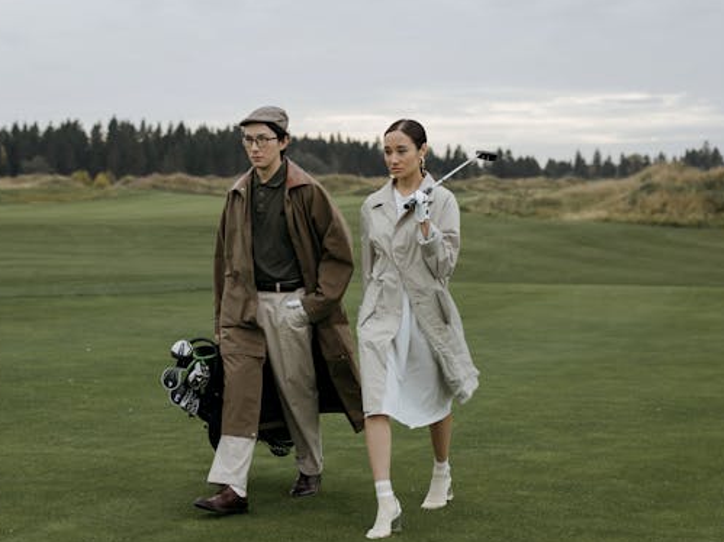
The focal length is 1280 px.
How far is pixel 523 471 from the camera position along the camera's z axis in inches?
354

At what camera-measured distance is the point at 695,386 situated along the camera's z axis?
13768 millimetres

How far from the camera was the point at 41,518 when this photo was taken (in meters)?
7.38

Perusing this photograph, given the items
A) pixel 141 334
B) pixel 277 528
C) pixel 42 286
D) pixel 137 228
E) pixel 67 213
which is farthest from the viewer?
pixel 67 213

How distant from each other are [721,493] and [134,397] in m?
5.99

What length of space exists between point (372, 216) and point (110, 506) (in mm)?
2379

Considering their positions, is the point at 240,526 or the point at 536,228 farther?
the point at 536,228

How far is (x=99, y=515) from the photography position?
7.49 metres

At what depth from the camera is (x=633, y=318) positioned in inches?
878

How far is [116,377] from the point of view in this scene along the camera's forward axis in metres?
13.6

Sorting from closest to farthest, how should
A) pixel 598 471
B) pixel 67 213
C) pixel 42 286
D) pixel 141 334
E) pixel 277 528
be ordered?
pixel 277 528 < pixel 598 471 < pixel 141 334 < pixel 42 286 < pixel 67 213

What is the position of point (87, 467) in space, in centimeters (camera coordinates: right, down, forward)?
(-194, 139, 893)

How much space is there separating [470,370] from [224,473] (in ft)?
5.37

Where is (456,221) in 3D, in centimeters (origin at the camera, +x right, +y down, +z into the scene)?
(55, -29, 760)

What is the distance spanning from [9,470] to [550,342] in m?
10.7

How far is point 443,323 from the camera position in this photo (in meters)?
7.76

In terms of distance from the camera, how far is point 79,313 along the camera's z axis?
21180 millimetres

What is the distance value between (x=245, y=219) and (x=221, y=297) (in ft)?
1.92

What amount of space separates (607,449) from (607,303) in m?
15.5

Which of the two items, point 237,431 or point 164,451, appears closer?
point 237,431

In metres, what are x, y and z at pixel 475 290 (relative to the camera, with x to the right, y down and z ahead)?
(2.43, 0.42, 27.76)

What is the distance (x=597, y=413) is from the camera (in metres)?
11.7
